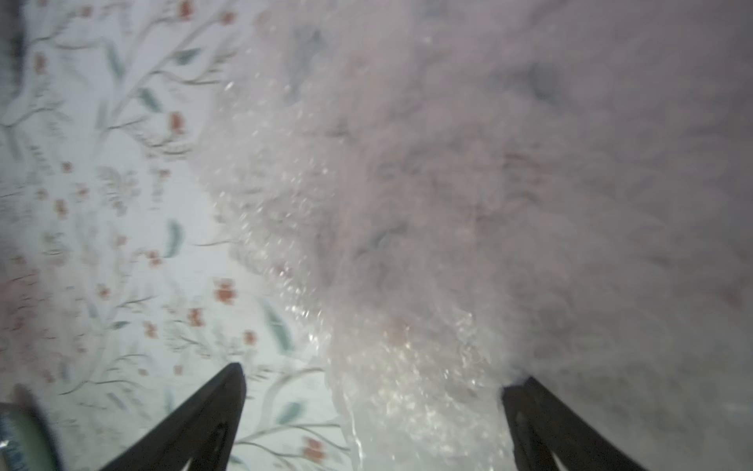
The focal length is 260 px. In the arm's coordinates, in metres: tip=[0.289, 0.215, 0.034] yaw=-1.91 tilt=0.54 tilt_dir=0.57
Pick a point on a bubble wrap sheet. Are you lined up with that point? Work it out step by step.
Bubble wrap sheet: at (477, 175)
Spot straight below the gripper: (396, 349)
Gap right in the picture ≈ 0.029 m
Gap up in the picture ≈ 0.069 m
Picture right, in the arm's axes = (cos(yaw), sin(yaw)) = (cos(-1.91), sin(-1.91)) = (-0.333, -0.943)
Picture up, in the arm's axes = (-sin(yaw), cos(yaw)) = (0.943, -0.333)
Move = gap right * picture right + gap up * picture up = 0.029 * (-0.333, -0.943) + 0.069 * (0.943, -0.333) = (0.055, -0.050) m
New position = tip + move = (0.289, 0.215) + (0.055, -0.050) = (0.344, 0.165) m
Length of the move = sqrt(0.055^2 + (-0.050)^2) = 0.074 m
Lined up (within 0.02 m)? 0.074 >= 0.02, so no
